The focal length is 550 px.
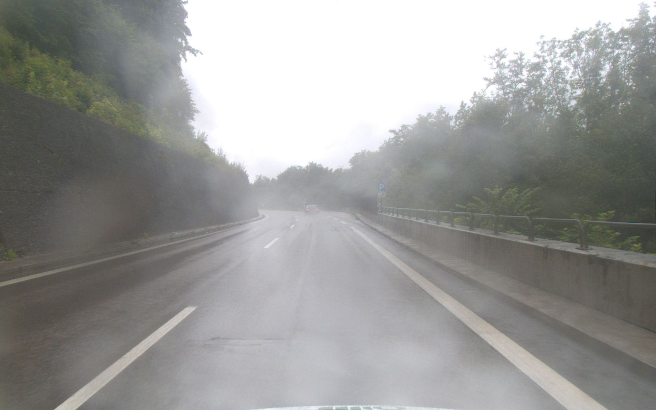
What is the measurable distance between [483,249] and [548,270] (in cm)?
352

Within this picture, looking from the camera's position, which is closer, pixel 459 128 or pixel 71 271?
pixel 71 271

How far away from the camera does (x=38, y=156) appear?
16045 mm

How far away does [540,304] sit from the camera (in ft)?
25.6

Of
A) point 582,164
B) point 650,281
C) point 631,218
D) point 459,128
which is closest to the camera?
point 650,281

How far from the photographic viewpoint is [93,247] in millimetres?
16282

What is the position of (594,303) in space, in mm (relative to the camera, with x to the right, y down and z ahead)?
(3541, 1314, 7489)

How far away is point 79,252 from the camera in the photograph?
16404 mm

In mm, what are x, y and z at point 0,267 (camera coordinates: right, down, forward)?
(-7456, 1396, 12339)

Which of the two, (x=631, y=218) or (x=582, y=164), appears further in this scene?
(x=582, y=164)

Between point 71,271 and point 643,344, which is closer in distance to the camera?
point 643,344

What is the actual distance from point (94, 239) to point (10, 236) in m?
4.88

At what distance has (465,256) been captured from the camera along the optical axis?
1406 cm

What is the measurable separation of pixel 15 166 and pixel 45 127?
2851 millimetres

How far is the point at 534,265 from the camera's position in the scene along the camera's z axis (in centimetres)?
958

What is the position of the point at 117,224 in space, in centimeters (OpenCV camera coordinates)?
(-803, 80, 2048)

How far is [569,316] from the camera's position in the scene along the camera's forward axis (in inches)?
274

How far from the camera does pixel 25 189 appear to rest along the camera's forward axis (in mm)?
15069

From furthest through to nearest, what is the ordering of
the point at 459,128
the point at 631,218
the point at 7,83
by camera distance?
the point at 459,128 > the point at 631,218 > the point at 7,83

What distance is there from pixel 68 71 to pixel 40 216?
70.4 feet

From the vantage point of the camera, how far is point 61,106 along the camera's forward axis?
66.3 feet

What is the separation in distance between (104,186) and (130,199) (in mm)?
2581

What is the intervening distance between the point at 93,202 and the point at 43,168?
9.01 feet
